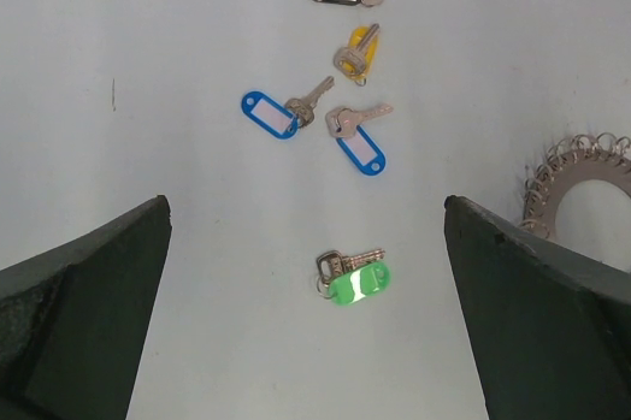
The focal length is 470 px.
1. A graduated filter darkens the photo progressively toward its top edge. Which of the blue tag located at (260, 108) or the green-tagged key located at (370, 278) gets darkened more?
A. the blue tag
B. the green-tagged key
A.
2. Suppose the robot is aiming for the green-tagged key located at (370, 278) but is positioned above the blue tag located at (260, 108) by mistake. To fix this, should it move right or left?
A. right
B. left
A.
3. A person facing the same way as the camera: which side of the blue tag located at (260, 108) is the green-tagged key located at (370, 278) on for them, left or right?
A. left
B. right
B.
